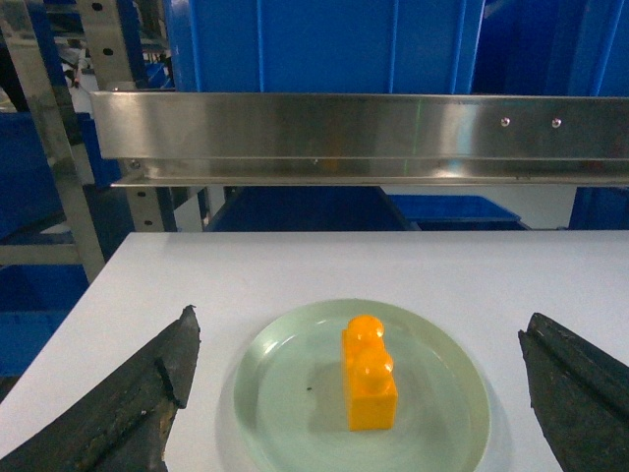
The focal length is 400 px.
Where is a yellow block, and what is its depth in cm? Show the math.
Position in the image: (369, 374)
Endpoints: (362, 315), (375, 429)
Span in pixels = √((375 - 362)² + (429 - 315)²) = 115 px
True span ≈ 7.9 cm
Depth = focal length × true span / span in pixels = 400 × 7.9 / 115 = 27.5 cm
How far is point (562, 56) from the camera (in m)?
0.428
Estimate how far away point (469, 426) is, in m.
0.276
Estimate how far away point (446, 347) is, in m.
0.328
